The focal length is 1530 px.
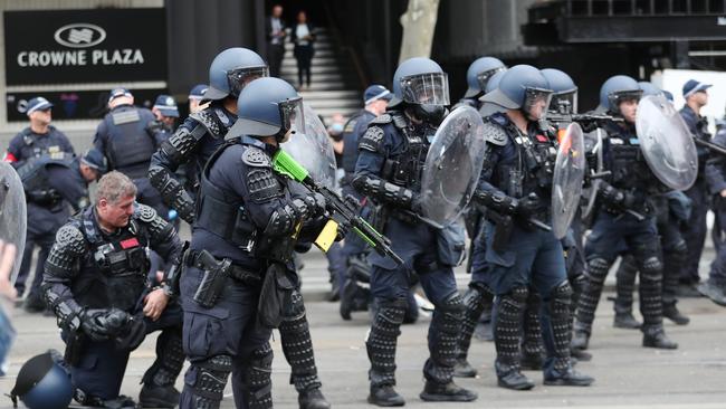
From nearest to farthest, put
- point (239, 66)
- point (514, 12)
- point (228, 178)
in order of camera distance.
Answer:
point (228, 178)
point (239, 66)
point (514, 12)

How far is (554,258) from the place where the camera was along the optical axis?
9234 mm

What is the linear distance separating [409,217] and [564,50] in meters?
12.8

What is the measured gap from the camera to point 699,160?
1314cm

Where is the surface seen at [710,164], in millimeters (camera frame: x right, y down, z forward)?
(2878, -328, 12688)

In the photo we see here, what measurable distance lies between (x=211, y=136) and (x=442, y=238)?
56.9 inches

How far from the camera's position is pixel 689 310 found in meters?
12.8

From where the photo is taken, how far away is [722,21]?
62.4 feet

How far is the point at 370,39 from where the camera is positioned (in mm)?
24562

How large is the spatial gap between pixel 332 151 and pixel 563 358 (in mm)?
2096

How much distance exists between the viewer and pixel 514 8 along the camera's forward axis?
21812 mm

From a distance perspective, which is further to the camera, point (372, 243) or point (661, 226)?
point (661, 226)

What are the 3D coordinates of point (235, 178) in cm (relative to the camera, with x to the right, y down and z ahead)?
(-58, -12, 695)

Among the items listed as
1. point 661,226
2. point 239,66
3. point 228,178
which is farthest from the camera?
point 661,226

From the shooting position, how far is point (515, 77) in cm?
907

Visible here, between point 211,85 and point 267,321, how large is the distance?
1.85 m

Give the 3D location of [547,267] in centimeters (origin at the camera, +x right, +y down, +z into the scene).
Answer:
(111, 38, 924)

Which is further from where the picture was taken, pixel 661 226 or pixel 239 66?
pixel 661 226

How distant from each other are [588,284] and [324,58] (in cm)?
1461

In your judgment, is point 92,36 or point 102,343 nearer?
point 102,343

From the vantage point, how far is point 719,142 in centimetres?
1257

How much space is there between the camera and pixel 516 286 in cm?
913

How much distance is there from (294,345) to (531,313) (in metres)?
1.89
